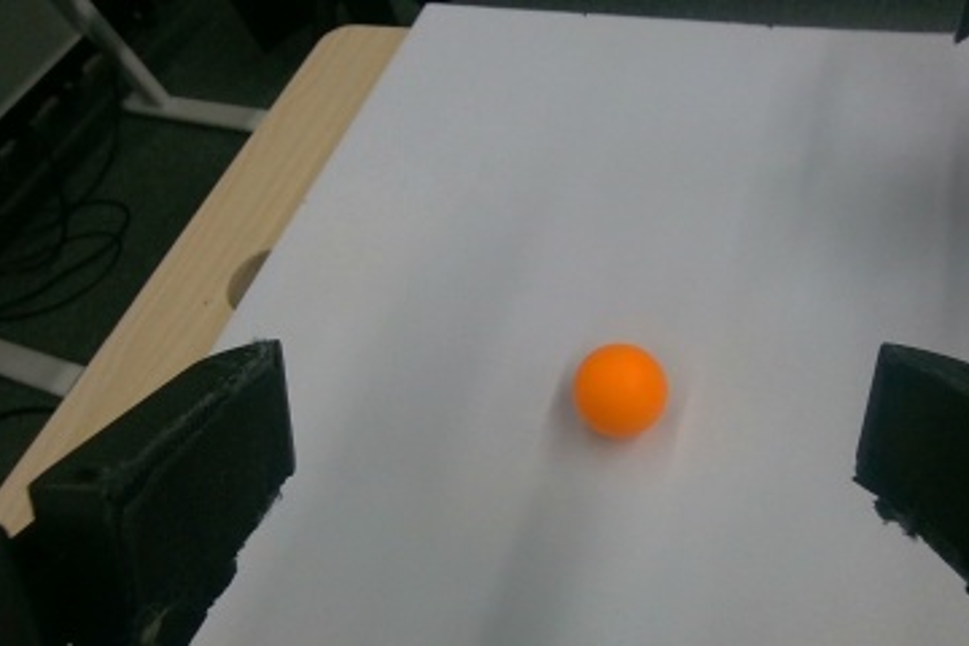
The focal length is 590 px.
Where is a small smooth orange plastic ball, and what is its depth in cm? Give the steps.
Location: (620, 380)
Endpoints: (574, 391), (666, 391)
Size in the image = 666 - 574 = 92 px
Physical size: about 3.8 cm
Distance = focal length * physical size / size in the image = 590 * 3.8 / 92 = 24.4 cm
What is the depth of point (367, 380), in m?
0.301
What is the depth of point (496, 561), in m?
0.250
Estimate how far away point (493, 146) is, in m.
0.365
